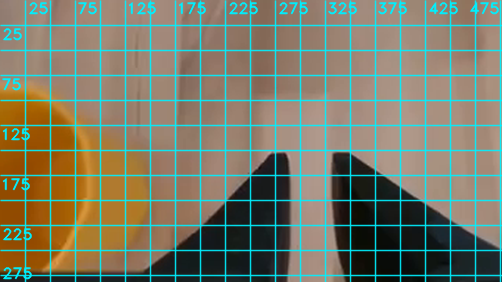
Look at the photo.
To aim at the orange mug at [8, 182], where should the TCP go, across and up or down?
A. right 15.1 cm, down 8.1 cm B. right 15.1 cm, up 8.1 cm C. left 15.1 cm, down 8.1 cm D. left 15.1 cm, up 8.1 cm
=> C
